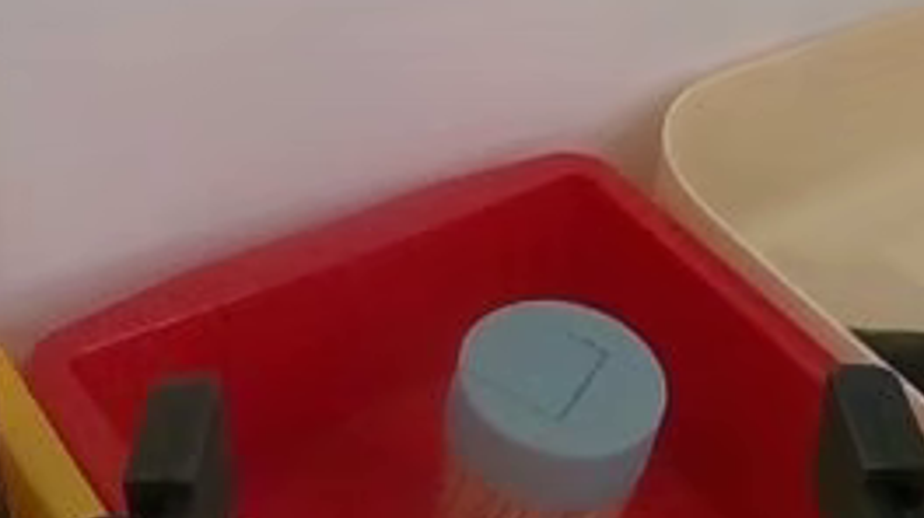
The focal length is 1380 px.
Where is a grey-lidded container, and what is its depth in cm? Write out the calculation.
Pixel: (558, 400)
Edge pixels: (451, 449), (629, 500)
Size in pixels = √((629 - 451)² + (500 - 449)²) = 185 px
Actual size ≈ 4.4 cm
Distance from the camera = focal length × actual size / size in pixels = 1380 × 4.4 / 185 = 32.8 cm
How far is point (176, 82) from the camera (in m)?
0.322
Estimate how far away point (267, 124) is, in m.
0.350
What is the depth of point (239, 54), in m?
0.330
